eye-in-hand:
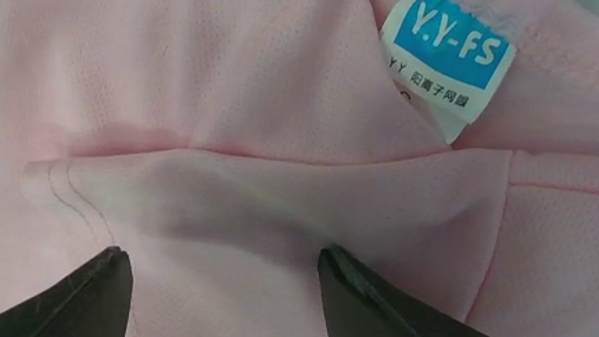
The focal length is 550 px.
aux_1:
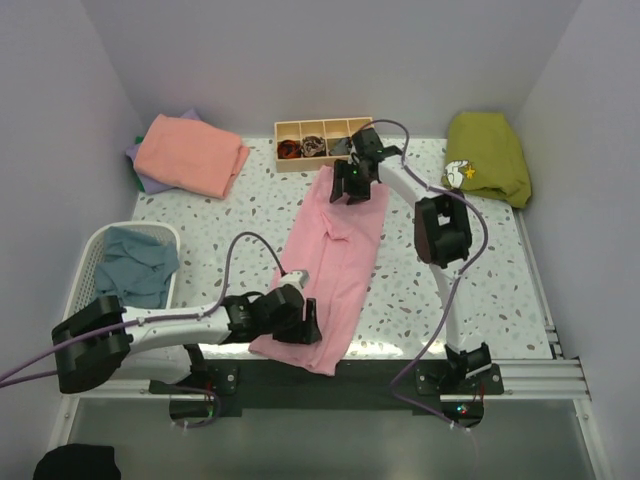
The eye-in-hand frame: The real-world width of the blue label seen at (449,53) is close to 27 mm.
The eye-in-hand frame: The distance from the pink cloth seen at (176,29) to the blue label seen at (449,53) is 63 mm.
